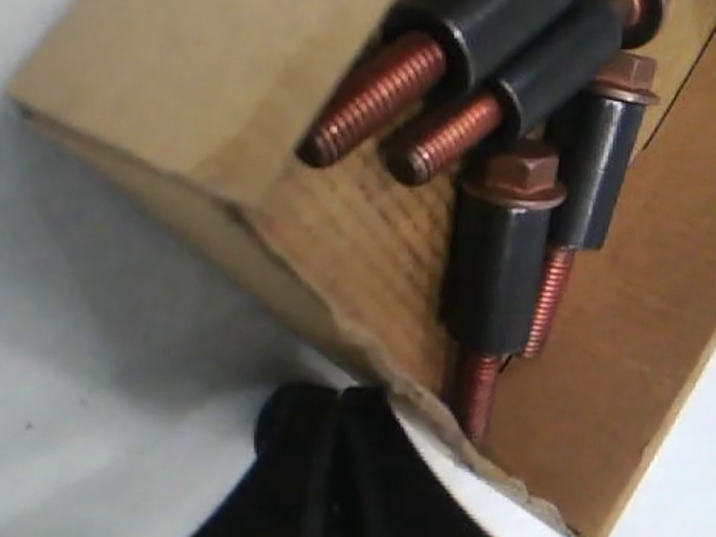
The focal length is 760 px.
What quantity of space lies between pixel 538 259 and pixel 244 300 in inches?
2.49

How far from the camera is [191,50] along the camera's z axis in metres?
0.077

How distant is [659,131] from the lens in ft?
0.689

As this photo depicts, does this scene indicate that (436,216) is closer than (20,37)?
No

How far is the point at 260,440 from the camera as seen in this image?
0.462 feet

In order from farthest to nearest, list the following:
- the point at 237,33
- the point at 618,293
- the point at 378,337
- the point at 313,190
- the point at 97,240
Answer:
1. the point at 618,293
2. the point at 378,337
3. the point at 313,190
4. the point at 97,240
5. the point at 237,33

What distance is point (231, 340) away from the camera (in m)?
0.135

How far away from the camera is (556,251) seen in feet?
0.586

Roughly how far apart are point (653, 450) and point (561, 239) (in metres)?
0.054

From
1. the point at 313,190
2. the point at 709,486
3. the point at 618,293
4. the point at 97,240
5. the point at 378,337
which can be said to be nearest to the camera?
the point at 97,240

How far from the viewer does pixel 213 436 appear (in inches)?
5.49

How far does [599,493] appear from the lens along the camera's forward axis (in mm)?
179

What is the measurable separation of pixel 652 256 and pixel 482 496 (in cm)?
8.7

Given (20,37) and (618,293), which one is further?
(618,293)

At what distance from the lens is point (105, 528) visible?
128mm

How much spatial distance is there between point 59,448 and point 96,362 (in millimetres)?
14

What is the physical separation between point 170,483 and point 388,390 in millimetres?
43

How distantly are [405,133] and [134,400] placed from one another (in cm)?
6.4

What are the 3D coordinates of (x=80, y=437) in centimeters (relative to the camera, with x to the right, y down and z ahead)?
(-4.3, 2.6, 11.8)

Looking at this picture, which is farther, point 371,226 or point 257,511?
point 371,226

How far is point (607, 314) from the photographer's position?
7.68 inches

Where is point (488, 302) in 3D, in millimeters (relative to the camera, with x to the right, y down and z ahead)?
(27, 7, 159)

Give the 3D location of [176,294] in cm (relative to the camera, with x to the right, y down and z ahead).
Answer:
(-2.9, 0.4, 12.2)
